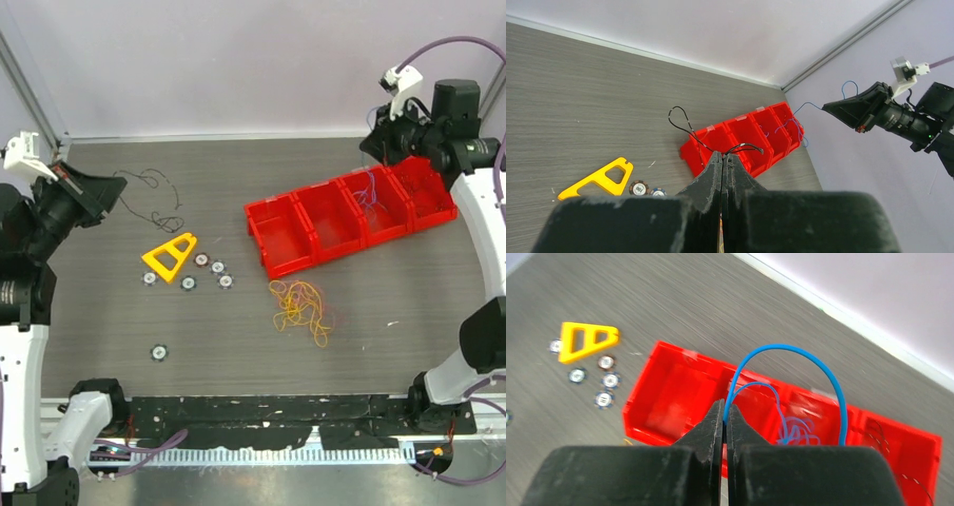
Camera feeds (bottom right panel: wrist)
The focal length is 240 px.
Can you tell how far pixel (932, 392) is from the camera? Use cm. Answer: Around 44.9 cm.
Is pixel (904, 325) nearer than 18 cm to the camera or not? Answer: No.
Between pixel (917, 328) and pixel (904, 325), how far is it? Use cm. Answer: Around 2.1 cm.
Compute the depth of pixel (518, 431) in camera coordinates. Use cm. Answer: Around 47.5 cm.
